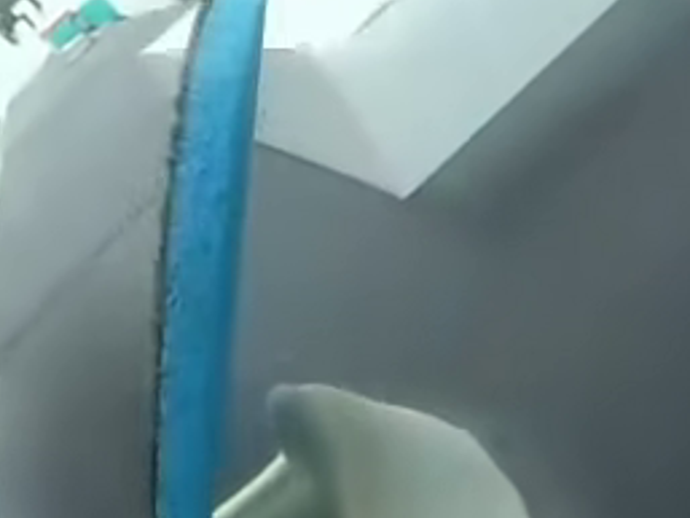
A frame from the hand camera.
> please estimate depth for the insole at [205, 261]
Approx. 6.3 cm
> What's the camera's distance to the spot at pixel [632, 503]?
Approx. 16.3 cm
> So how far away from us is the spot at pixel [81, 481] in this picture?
Approx. 30.1 cm
